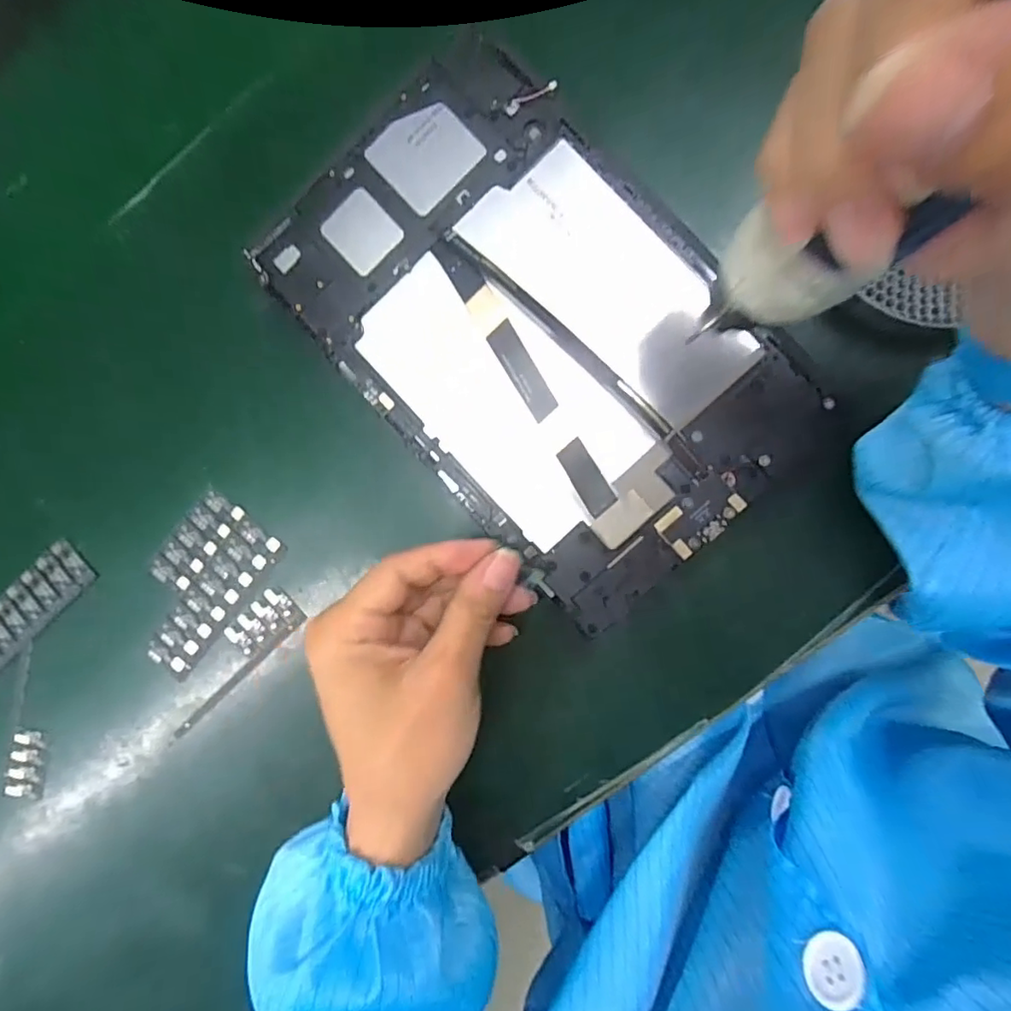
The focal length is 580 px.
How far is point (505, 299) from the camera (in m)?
0.252
